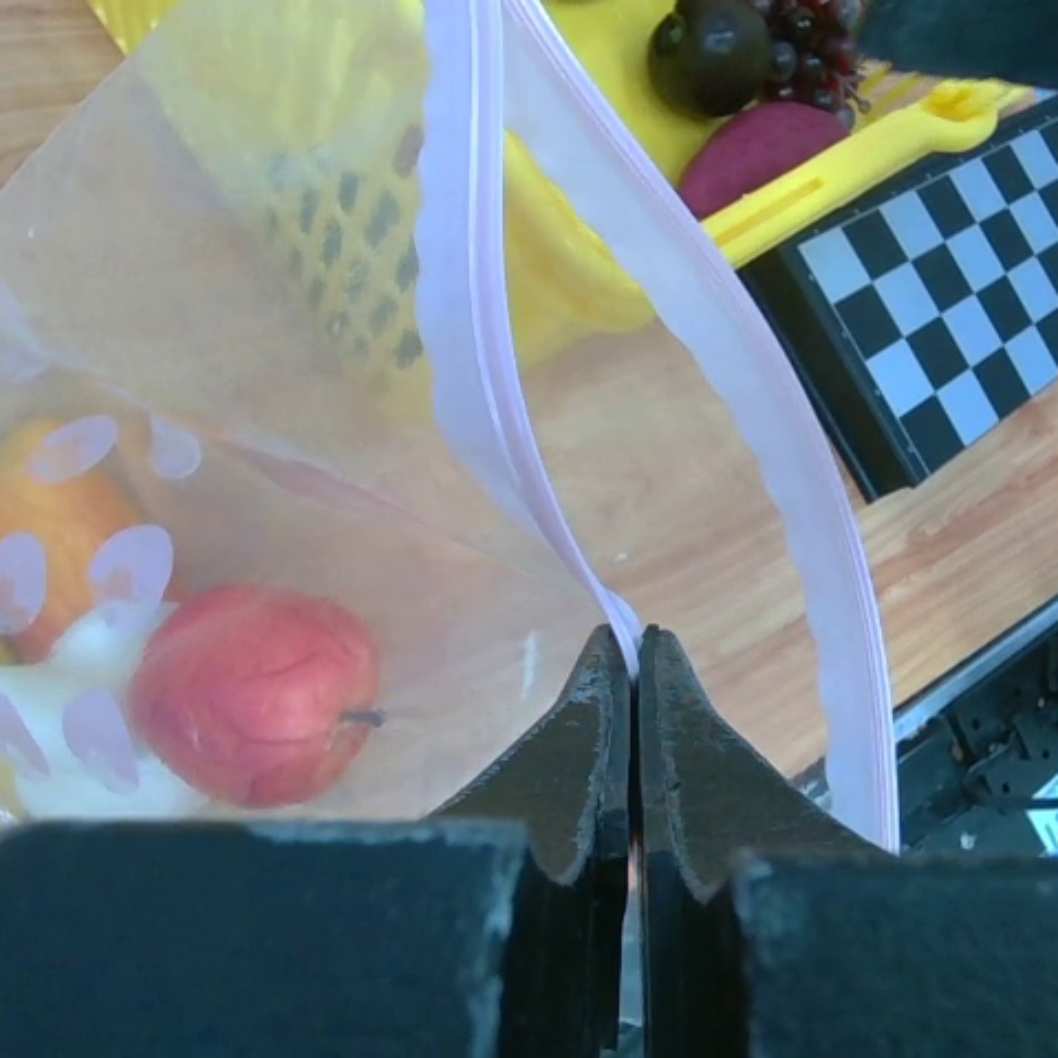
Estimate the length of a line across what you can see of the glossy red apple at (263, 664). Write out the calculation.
Physical span: about 6.1 cm
Endpoints: (227, 800), (284, 589)
Span in pixels = sqrt((284 - 227)^2 + (800 - 589)^2) = 219 px
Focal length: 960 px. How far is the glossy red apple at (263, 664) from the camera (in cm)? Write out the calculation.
Depth = focal length * physical span / span in pixels = 960 * 6.1 / 219 = 26.7 cm
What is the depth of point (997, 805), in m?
0.529
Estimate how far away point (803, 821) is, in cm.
7.9
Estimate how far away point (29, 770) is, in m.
0.295
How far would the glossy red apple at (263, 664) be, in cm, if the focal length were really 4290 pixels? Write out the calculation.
Depth = focal length * physical span / span in pixels = 4290 * 6.1 / 219 = 119.5 cm
